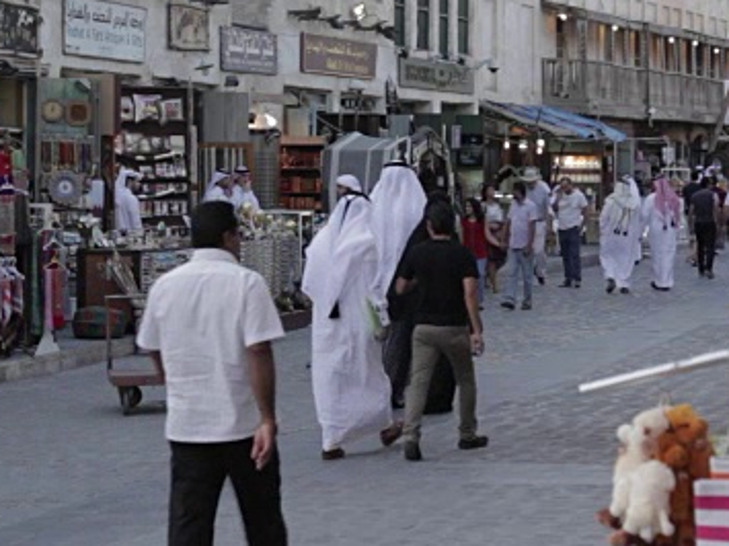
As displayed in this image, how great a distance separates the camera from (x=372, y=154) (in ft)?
104

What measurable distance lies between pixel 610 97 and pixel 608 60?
10.1 ft

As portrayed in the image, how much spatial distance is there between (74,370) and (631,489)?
16290 millimetres

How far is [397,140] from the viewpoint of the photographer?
32.2 metres

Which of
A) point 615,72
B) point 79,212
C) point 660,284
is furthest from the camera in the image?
point 615,72

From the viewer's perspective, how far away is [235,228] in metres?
8.48

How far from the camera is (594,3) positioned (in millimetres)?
64080

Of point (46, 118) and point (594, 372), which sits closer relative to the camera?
point (594, 372)

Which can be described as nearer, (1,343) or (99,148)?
(1,343)

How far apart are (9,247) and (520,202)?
10877 millimetres

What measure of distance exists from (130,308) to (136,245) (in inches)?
43.4

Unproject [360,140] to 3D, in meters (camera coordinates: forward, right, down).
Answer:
(32.41, -0.06, -2.07)

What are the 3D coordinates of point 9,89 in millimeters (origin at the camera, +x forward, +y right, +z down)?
(28336, -4835, -2502)

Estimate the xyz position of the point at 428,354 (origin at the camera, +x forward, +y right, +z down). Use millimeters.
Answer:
(13975, 428, 545)

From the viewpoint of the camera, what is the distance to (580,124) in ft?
173

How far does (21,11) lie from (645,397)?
13.7 m

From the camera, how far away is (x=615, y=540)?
544 centimetres

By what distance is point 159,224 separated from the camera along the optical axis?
2938 cm

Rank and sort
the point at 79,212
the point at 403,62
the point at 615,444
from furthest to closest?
1. the point at 403,62
2. the point at 79,212
3. the point at 615,444

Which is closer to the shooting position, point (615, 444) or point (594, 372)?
point (615, 444)

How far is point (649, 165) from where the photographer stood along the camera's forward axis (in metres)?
64.3

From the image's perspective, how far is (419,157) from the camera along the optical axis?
112ft

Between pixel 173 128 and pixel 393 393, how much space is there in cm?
1523
